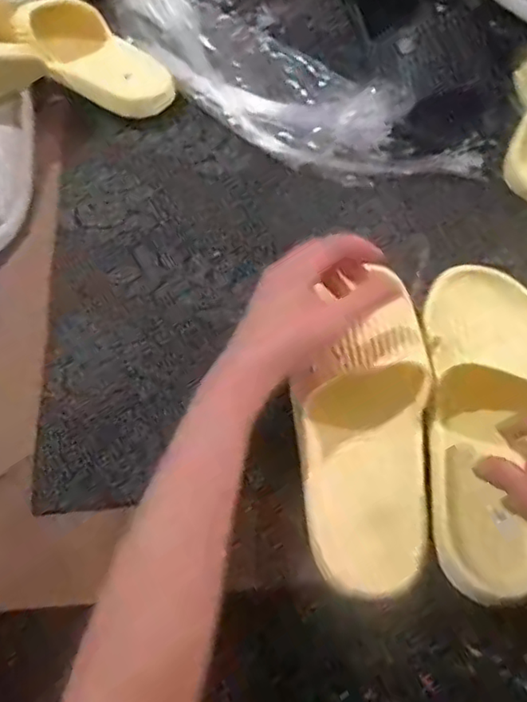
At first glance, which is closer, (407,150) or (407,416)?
(407,416)

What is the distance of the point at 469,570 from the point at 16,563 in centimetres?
32.7

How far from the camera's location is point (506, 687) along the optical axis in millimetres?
495

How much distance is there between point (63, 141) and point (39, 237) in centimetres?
11.3

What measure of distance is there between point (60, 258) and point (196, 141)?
18.4 cm

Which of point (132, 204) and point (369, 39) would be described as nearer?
point (132, 204)

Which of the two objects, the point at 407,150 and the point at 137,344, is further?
the point at 407,150

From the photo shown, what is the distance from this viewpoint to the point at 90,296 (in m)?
0.564

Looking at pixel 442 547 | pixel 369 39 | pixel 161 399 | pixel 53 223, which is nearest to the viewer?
pixel 442 547

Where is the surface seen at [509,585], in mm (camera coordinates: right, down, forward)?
(159, 150, 435)

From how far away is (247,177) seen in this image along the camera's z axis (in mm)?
613

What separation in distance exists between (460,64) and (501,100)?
0.056m

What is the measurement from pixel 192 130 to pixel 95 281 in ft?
0.643

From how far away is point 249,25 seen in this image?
693 mm

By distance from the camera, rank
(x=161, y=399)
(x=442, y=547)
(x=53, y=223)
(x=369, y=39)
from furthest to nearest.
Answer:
1. (x=369, y=39)
2. (x=53, y=223)
3. (x=161, y=399)
4. (x=442, y=547)

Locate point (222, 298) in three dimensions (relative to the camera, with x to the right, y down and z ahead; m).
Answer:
(-0.038, -0.050, 0.565)

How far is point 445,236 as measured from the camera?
0.585 meters

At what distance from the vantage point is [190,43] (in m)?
0.672

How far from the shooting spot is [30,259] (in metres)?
0.596

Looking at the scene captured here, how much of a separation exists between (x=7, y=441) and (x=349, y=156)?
408mm

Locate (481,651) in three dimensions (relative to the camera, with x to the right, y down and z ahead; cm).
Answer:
(16.3, 22.2, 50.7)

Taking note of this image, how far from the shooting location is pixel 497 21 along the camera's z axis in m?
0.626

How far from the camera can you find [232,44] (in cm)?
68.1
